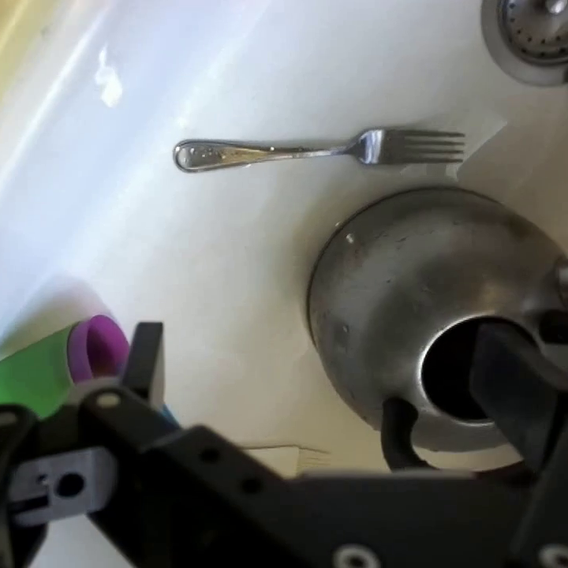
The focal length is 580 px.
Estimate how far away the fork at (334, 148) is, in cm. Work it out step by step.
True span ≈ 22.0 cm
Edge pixels: (173, 154), (463, 144)
Span in the image = √((463 − 173)² + (154 − 144)²) = 290 px
Distance from the camera = focal length × true span / span in the image = 580 × 22.0 / 290 = 44.0 cm
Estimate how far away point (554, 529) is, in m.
0.073
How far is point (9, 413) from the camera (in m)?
0.108
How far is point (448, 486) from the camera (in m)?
0.094
